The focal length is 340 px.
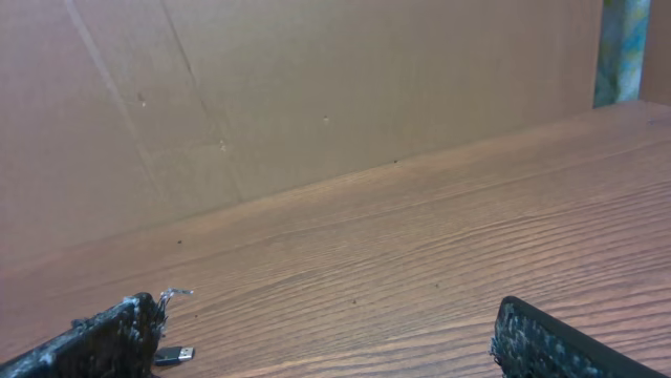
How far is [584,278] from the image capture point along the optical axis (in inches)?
11.85

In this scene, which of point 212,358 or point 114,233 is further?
point 114,233

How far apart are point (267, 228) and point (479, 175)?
0.334 metres

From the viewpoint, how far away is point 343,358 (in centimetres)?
29.3

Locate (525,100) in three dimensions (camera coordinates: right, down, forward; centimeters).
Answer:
(34.1, -15.3, 59.5)

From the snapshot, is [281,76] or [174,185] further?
[174,185]

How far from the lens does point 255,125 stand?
597 millimetres

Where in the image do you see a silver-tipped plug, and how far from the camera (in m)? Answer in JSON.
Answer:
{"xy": [174, 355], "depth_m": 0.341}

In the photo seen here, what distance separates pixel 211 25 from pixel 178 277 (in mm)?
384

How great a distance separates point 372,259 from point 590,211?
0.249 metres

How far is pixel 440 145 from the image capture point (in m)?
0.625

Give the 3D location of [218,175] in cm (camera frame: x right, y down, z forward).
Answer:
(-21.2, -2.1, 63.3)

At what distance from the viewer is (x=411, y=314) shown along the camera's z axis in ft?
1.039

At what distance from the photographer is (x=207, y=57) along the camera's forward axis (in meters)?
0.547

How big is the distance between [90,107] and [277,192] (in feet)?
1.140

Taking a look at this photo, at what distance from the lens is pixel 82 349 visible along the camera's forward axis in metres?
0.065

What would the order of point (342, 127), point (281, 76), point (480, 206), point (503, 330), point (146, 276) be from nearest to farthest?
point (503, 330) < point (480, 206) < point (146, 276) < point (281, 76) < point (342, 127)

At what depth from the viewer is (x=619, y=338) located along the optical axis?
248 millimetres
